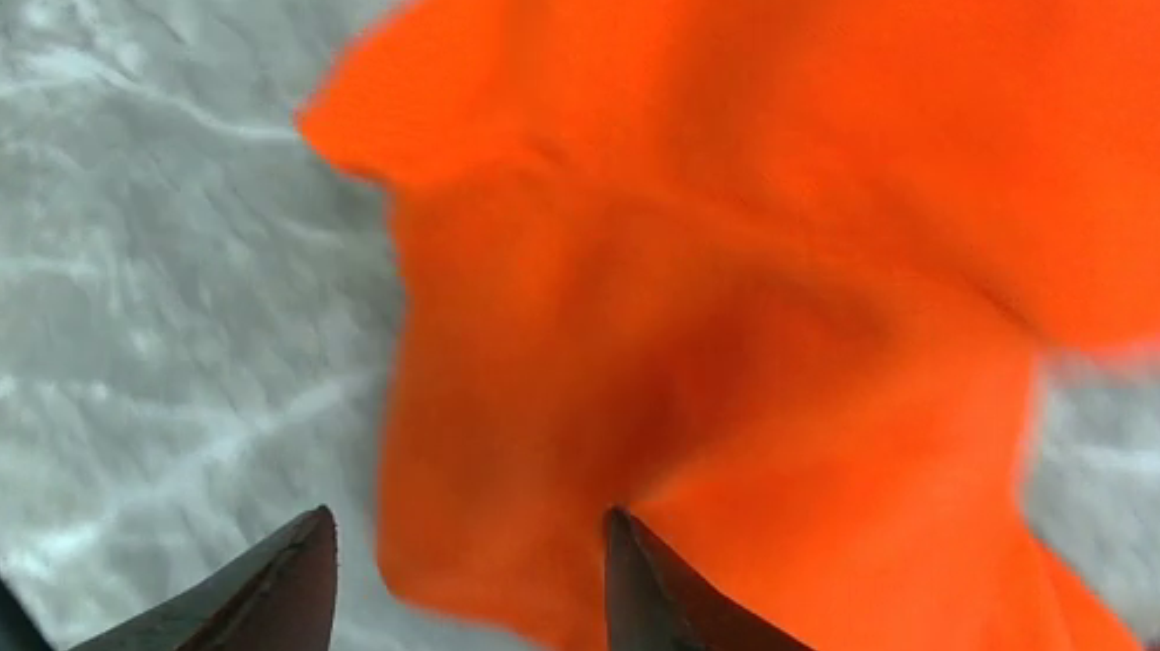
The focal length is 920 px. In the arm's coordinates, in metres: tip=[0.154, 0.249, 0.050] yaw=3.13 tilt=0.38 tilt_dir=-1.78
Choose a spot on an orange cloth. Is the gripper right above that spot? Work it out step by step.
Orange cloth: at (765, 158)
Going straight down, the gripper lands at: (461, 464)
Error right in the image ≈ 0.046 m
Error up in the image ≈ 0.057 m
Image right, in the arm's axes = (cos(yaw), sin(yaw)) = (cos(3.13), sin(3.13)) = (-1.000, 0.012)
Image up, in the arm's axes = (-sin(yaw), cos(yaw)) = (-0.012, -1.000)
Move = error right · image right + error up · image up = 0.046 · (-1.000, 0.012) + 0.057 · (-0.012, -1.000) = (-0.047, -0.056) m
Target = tip + move = (0.154, 0.249) + (-0.047, -0.056) = (0.107, 0.193) m
Length of the move = √((-0.047)² + (-0.056)²) = 0.073 m
Lined up (within 0.02 m)? 0.073 ≥ 0.02, so no
